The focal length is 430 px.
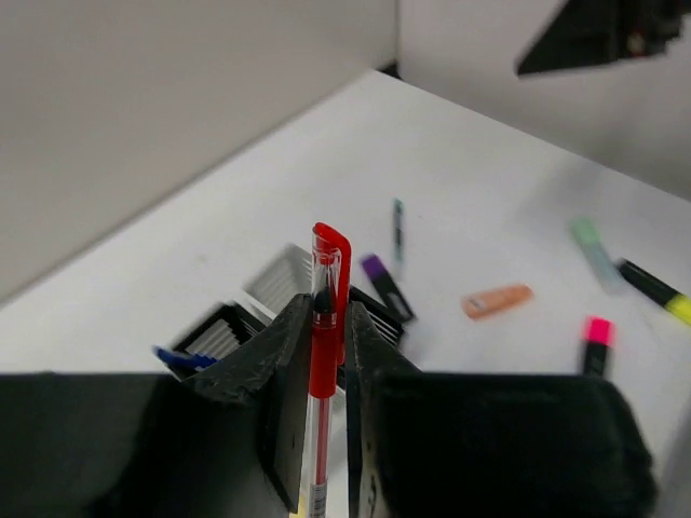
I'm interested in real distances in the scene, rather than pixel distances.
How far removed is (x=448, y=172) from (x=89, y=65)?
19.75 inches

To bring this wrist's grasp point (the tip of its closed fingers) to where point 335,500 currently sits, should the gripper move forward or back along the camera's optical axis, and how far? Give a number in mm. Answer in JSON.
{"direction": "forward", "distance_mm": 249}

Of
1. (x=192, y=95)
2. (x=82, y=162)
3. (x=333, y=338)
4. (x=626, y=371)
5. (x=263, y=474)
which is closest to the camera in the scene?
(x=263, y=474)

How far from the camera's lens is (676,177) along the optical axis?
0.639 meters

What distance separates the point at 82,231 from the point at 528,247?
62.1 centimetres

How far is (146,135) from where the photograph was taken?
590mm

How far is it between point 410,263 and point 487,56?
0.438 m

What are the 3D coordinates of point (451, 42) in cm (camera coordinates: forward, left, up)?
(77.3, -19.5, 40.5)

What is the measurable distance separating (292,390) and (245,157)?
679 millimetres

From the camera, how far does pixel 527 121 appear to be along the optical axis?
76.2 cm

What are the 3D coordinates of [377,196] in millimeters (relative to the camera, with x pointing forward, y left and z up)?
(641, -48, 99)

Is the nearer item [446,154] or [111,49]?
[111,49]

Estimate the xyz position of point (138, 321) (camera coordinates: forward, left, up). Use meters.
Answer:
(0.534, 0.262, -0.074)

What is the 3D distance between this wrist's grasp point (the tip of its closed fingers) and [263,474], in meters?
0.085

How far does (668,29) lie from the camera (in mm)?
281

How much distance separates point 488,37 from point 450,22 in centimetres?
7.7

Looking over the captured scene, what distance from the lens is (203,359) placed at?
15.68 inches

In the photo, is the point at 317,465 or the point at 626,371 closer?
the point at 317,465

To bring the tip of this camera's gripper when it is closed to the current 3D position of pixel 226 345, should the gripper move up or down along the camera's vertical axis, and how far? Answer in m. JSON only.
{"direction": "down", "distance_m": 0.070}

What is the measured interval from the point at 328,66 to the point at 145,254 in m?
0.462

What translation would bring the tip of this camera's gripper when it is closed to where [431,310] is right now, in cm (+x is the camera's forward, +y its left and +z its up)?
(36.7, -11.0, -4.1)

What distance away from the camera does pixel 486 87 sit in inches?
30.71

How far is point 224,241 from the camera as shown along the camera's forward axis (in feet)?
1.994

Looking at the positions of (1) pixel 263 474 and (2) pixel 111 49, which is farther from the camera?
(2) pixel 111 49

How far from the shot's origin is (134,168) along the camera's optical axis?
0.606 metres

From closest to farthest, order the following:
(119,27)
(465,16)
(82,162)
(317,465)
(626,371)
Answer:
(317,465), (626,371), (119,27), (82,162), (465,16)

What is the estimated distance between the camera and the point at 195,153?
2.193 feet
